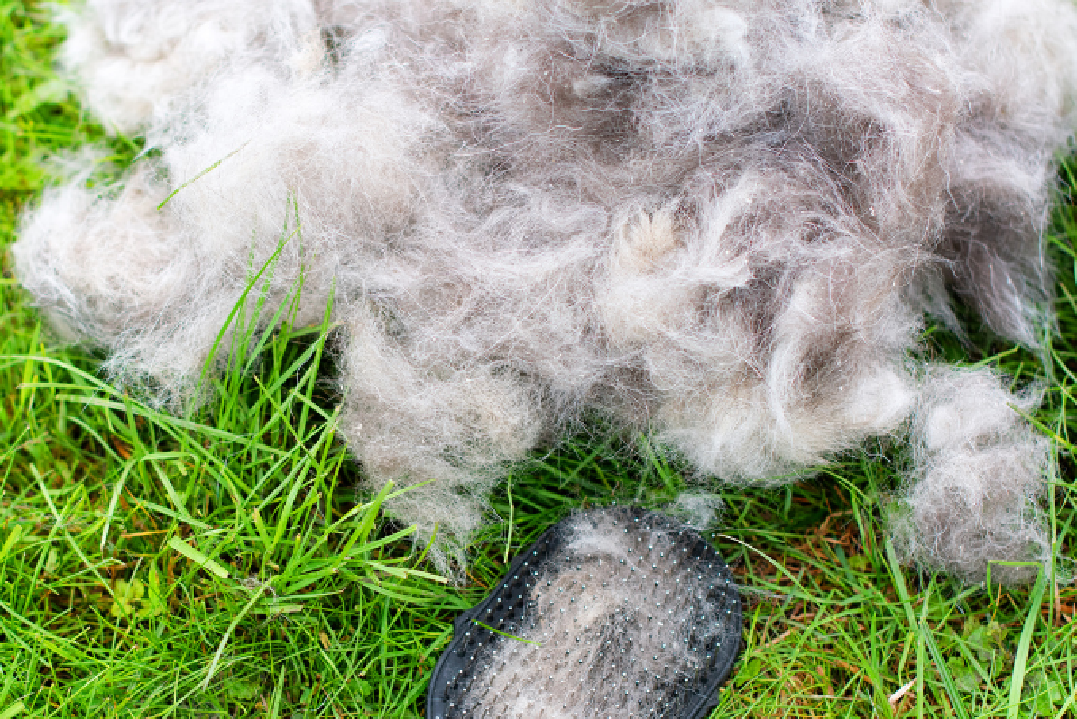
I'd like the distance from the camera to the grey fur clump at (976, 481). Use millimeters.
Around 411 mm
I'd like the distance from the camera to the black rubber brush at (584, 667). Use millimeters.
Around 409 mm
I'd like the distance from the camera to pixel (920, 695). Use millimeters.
Around 420 mm
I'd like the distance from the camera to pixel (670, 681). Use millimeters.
Around 412 mm
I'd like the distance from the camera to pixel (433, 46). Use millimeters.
Around 430 mm
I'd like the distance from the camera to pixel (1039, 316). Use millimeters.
Around 452 mm
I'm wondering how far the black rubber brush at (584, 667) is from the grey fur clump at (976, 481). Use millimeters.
Around 153 mm
